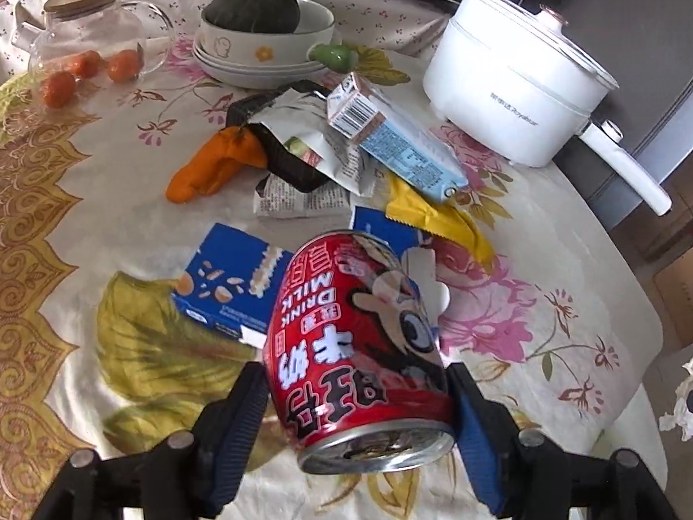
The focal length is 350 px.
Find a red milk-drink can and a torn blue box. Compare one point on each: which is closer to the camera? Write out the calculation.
Red milk-drink can: at (355, 366), depth ≈ 9.3 cm
Torn blue box: at (230, 286), depth ≈ 19.2 cm
Compare the depths: 9.3 < 19.2
Answer: red milk-drink can
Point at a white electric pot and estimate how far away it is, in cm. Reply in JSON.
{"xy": [505, 75], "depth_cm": 31.0}
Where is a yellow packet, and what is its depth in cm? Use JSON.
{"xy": [409, 208], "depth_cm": 25.3}
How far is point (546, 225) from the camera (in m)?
0.362
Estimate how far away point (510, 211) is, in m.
0.351
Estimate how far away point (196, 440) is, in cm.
7.3
